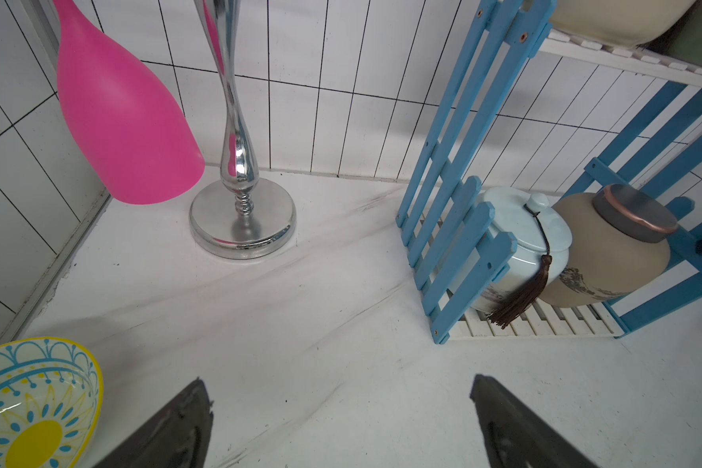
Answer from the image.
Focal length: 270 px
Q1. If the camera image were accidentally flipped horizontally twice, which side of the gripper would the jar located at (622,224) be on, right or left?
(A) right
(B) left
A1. (A)

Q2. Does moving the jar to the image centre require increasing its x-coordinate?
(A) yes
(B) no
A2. (B)

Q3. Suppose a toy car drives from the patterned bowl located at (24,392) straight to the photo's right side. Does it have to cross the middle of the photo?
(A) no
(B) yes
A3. (B)

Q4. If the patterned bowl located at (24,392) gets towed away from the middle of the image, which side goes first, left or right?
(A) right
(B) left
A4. (B)

